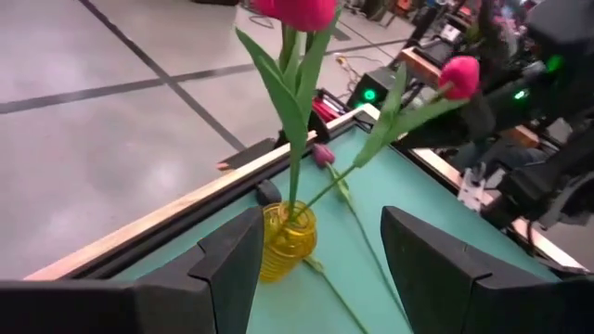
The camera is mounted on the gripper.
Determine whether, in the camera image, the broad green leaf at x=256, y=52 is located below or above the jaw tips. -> Above
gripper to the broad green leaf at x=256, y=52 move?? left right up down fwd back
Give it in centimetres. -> Left 4 cm / up 6 cm / forward 13 cm
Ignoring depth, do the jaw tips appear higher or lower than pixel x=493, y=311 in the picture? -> Higher
